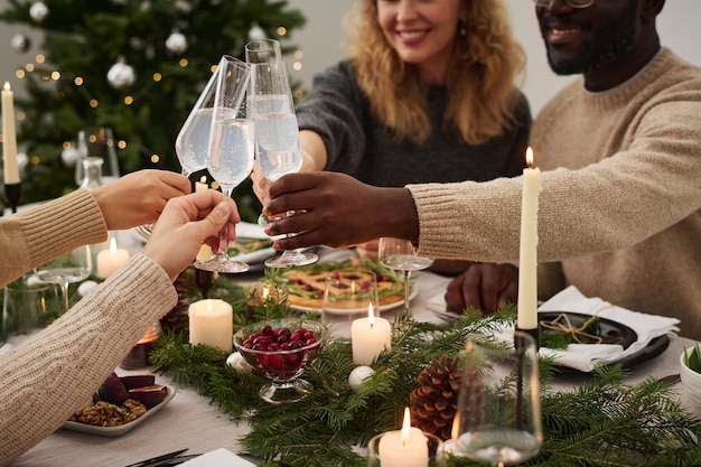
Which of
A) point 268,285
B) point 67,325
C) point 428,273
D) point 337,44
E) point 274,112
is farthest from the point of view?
point 337,44

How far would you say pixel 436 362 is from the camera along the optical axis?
1.18m

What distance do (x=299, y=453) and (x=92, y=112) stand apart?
2.94m

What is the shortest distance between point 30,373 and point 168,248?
0.27 metres

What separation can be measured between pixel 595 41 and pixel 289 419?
143 cm

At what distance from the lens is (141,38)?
3637 millimetres

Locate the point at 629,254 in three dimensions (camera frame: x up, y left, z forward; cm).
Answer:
(-6, -75, 213)

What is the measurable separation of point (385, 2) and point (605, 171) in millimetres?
1178

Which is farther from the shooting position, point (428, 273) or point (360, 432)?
point (428, 273)

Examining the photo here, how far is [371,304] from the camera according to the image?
1.48 metres

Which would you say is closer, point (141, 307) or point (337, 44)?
point (141, 307)

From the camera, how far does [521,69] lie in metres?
2.67

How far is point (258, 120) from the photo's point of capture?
134 cm

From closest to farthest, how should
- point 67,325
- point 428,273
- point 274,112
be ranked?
point 67,325, point 274,112, point 428,273

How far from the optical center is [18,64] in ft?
14.5

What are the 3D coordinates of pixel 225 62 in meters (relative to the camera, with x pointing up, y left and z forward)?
(0.30, 0.22, 1.39)

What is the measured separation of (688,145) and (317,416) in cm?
110

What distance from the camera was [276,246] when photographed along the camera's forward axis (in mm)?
1359

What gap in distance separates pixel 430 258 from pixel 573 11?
1.00m

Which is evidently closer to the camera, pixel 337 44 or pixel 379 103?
pixel 379 103

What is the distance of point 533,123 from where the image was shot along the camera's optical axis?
2557 mm

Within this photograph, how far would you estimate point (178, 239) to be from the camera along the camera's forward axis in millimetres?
1244

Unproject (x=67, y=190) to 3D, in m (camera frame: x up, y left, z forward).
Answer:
(0.12, 0.78, 2.18)
